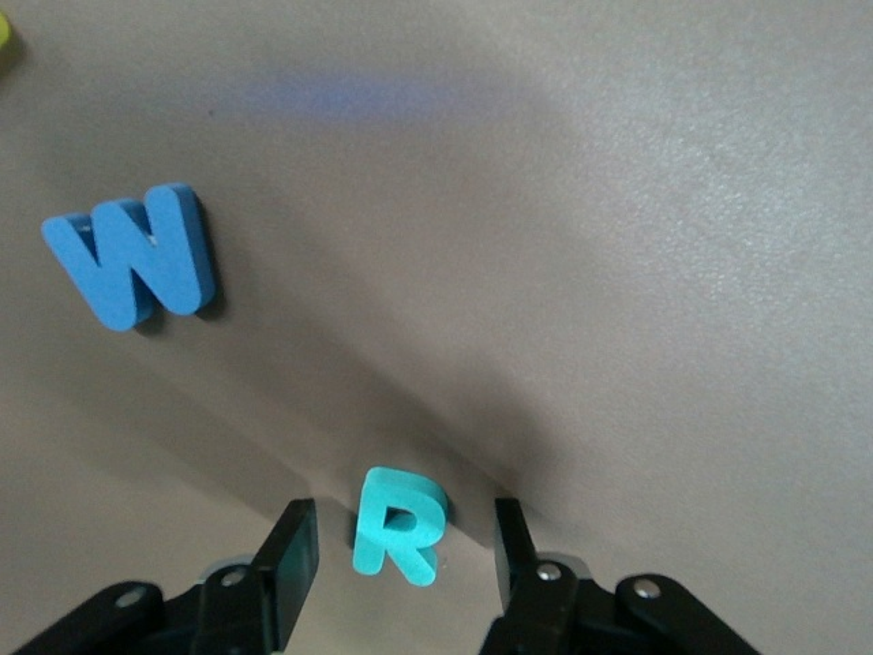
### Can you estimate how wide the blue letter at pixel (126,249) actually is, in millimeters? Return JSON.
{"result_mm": 37}

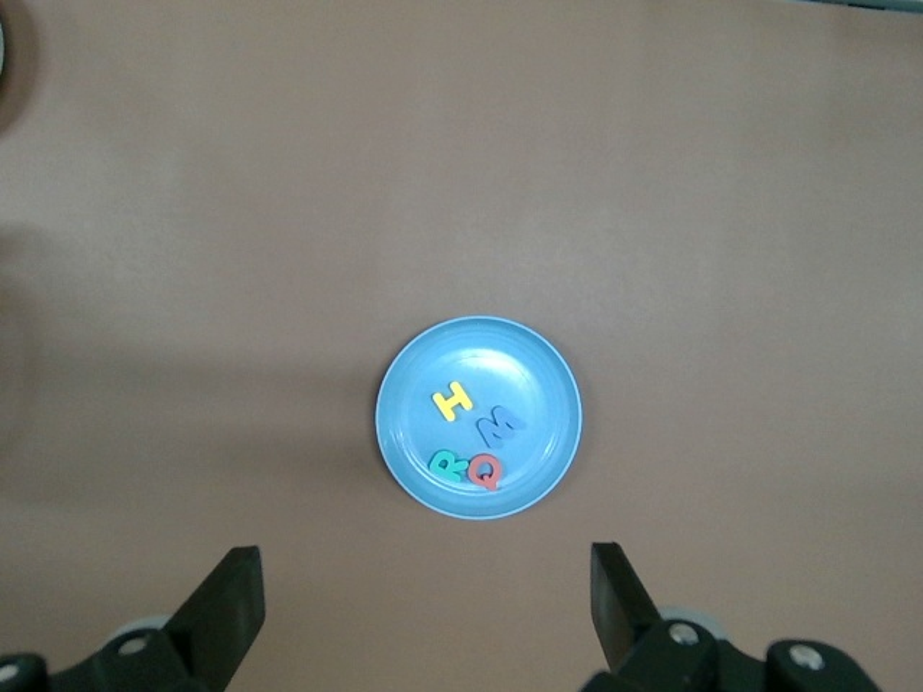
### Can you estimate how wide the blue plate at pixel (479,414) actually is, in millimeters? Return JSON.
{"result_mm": 197}

